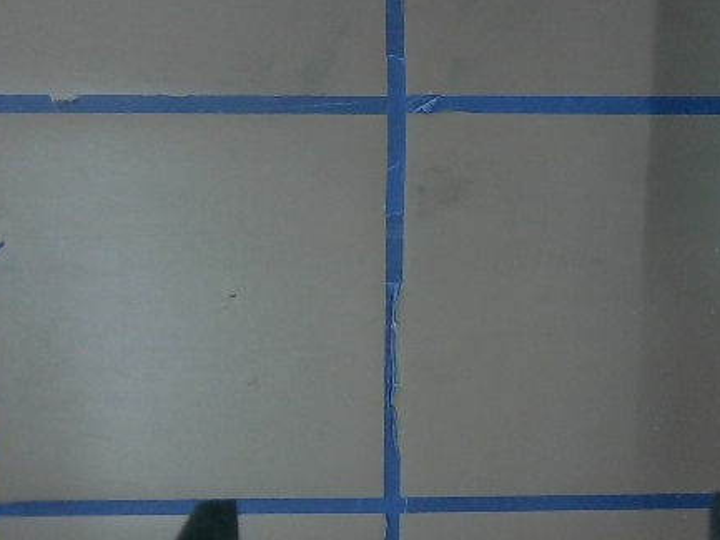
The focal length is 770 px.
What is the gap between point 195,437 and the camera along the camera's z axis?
47.2 centimetres

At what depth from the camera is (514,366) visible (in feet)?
1.492

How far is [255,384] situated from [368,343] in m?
0.071

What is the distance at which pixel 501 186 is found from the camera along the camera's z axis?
433mm

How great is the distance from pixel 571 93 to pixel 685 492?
0.254 m

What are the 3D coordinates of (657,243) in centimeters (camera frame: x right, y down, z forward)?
(17.3, -1.5, 43.6)

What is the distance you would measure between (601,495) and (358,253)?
8.32 inches

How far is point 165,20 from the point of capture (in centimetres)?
42.3

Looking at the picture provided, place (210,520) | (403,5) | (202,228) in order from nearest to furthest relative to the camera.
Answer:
(210,520)
(403,5)
(202,228)

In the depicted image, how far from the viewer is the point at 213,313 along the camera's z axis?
45.6cm

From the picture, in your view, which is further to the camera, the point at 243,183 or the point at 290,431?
the point at 290,431

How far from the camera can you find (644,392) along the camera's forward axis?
1.492 ft

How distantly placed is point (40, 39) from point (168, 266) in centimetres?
14.2

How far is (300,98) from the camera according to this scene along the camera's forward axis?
42.8 cm

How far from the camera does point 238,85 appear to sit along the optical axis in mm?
428

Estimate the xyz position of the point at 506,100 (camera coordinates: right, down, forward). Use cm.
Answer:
(8.2, -9.5, 42.3)

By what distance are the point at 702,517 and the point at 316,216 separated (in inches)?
11.85

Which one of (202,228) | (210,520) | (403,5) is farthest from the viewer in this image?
(202,228)

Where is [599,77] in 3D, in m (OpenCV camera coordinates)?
(0.134, -0.108, 0.418)

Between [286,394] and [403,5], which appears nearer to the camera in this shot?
[403,5]

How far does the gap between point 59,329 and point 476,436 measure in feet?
0.828

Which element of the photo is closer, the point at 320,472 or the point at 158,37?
the point at 158,37

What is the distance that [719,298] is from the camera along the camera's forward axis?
0.441m
